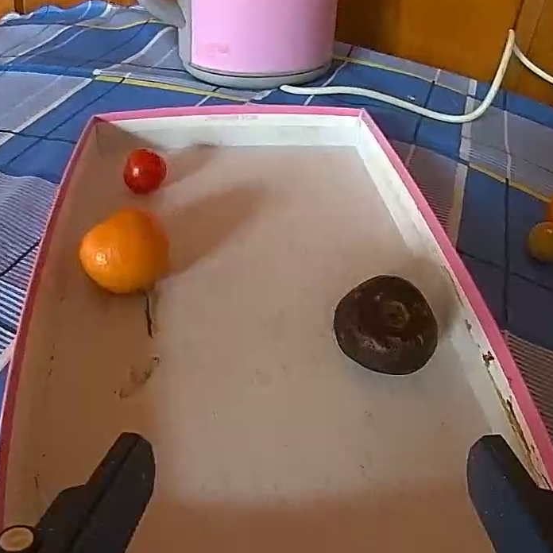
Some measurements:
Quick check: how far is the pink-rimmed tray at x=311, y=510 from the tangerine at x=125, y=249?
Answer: approx. 13.1 centimeters
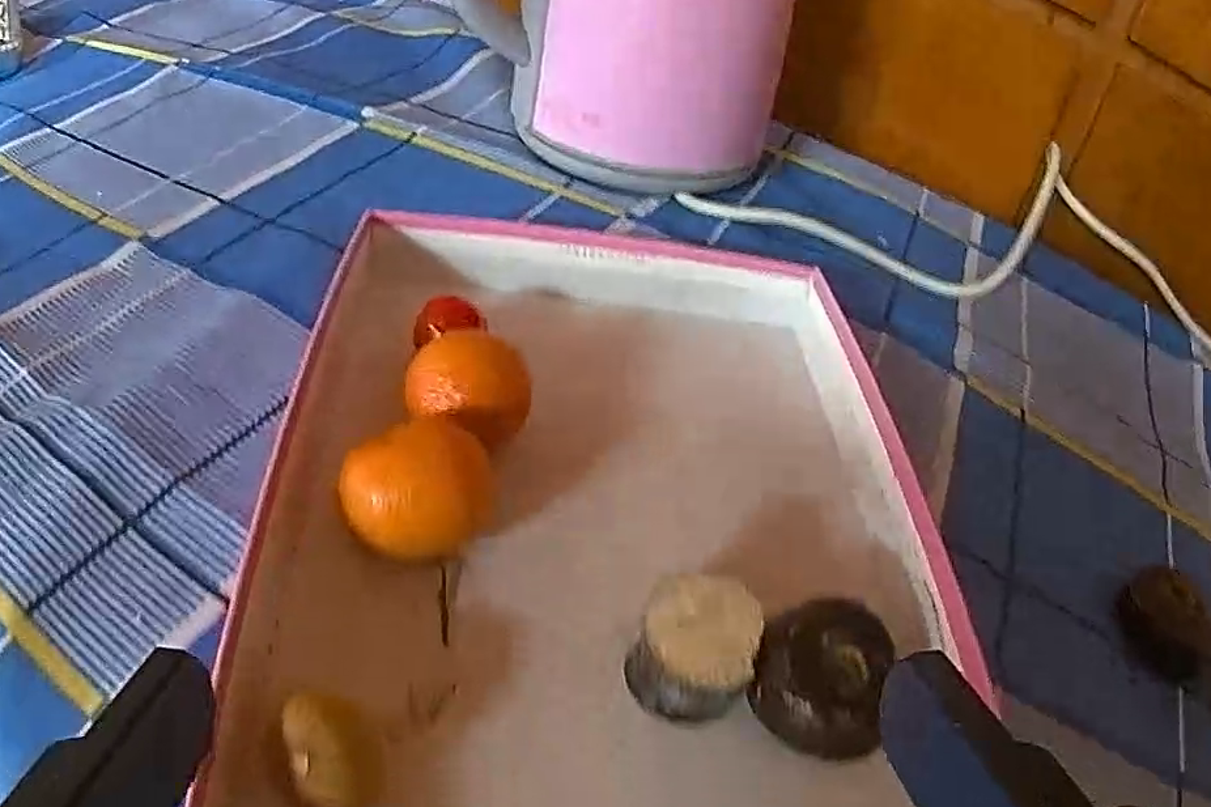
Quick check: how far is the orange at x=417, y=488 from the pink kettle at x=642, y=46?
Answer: approx. 26.6 centimeters
